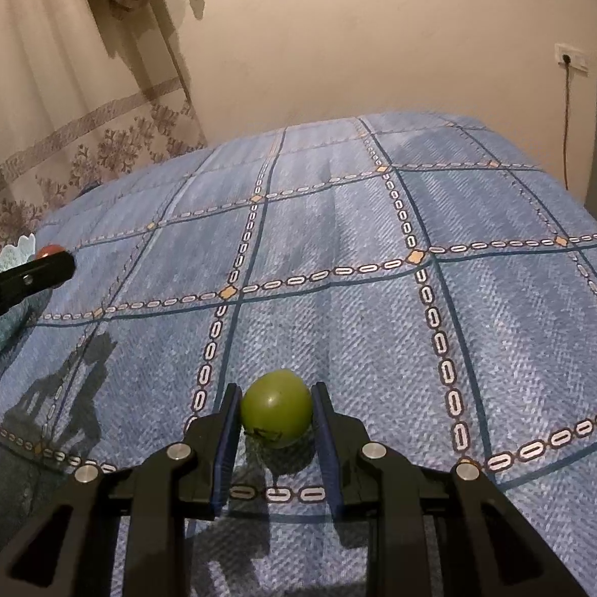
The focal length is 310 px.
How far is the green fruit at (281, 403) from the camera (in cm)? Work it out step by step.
Actual size: about 2.7 cm
Edge pixels: (252, 436), (302, 381)
Apparent size = sqrt((302 - 252)^2 + (436 - 381)^2) = 74 px
Distance from the camera = focal length * actual size / apparent size = 310 * 2.7 / 74 = 11.3 cm
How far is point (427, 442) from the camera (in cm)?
11.1
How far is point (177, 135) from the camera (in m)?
1.02
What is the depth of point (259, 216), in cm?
27.2
